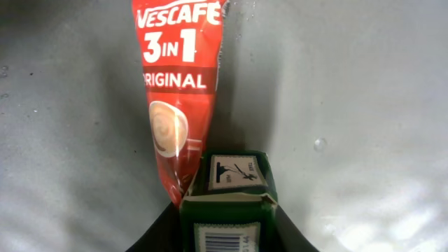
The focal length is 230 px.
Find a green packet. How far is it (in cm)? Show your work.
Pixel: (229, 205)
Edge pixels: (182, 201), (276, 201)
Span in pixels = 276 - 182 = 94 px
Physical span: about 2.8 cm
Distance = focal length * physical span / span in pixels = 230 * 2.8 / 94 = 6.9 cm
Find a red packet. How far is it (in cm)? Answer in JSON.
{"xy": [178, 24], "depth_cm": 6.5}
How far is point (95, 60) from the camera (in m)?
0.07
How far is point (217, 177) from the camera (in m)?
0.08
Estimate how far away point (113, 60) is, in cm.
7.6
